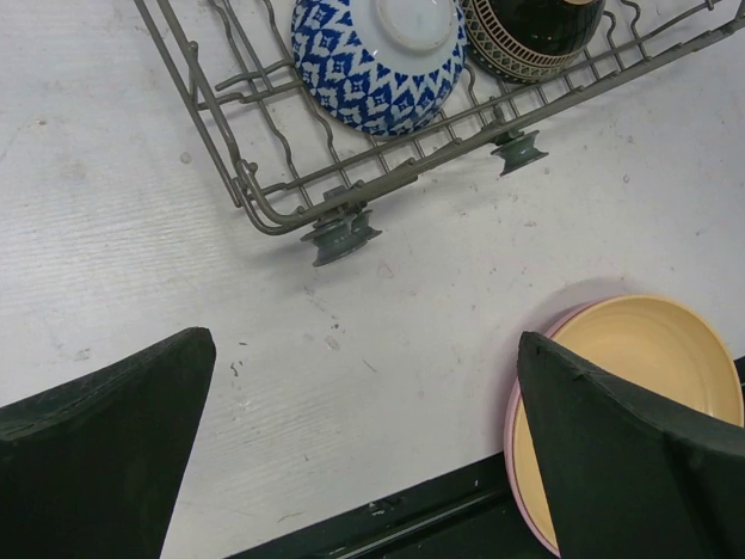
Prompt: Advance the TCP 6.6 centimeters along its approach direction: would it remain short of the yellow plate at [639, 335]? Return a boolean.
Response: True

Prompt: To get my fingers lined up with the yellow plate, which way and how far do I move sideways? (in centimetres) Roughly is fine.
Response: Right 20 centimeters.

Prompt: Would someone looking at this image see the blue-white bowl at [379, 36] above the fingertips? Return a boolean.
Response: True.

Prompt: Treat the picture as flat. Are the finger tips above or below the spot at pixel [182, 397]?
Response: Above.

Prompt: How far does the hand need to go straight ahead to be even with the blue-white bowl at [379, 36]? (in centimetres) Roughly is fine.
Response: 21 centimeters.

